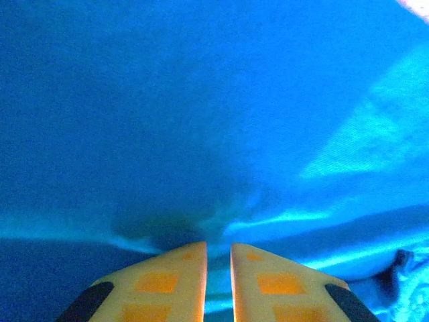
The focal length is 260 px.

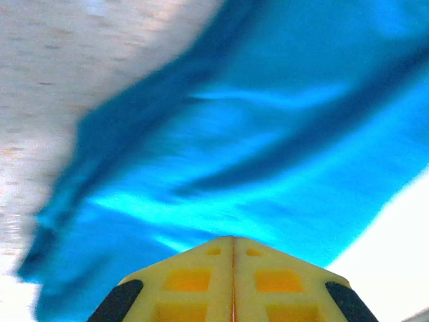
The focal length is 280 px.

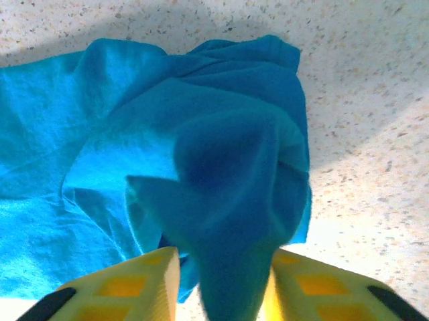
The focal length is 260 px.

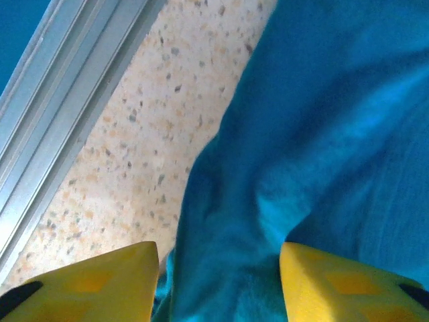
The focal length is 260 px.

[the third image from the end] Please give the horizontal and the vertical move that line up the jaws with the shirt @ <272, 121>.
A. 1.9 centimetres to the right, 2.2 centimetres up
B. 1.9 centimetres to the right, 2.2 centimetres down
A.
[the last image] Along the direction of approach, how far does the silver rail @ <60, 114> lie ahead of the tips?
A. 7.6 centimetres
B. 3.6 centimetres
B.
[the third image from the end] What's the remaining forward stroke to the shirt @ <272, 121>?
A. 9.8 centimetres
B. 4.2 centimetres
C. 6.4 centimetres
C.
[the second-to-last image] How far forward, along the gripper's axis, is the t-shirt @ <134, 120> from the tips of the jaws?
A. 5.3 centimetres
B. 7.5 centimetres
A.
